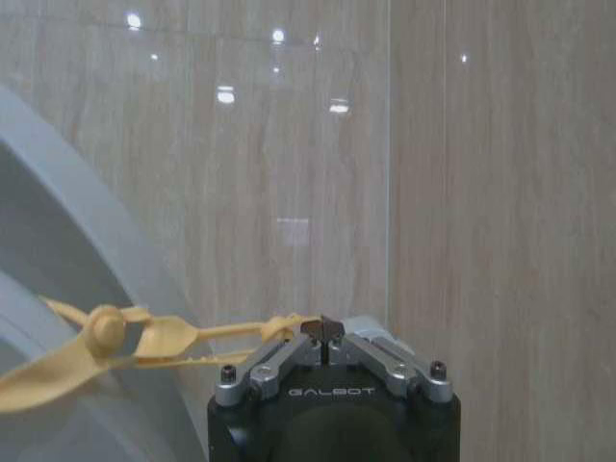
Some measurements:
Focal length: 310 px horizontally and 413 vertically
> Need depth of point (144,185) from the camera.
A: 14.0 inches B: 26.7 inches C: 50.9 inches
B
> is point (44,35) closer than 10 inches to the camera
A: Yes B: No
B
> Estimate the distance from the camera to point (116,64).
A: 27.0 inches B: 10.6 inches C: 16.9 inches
A
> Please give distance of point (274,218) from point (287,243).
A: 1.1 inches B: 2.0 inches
B
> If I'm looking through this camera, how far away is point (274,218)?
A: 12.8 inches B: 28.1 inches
B
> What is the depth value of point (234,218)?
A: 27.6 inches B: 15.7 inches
A
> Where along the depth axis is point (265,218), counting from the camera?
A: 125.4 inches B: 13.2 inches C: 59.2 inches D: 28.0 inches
D
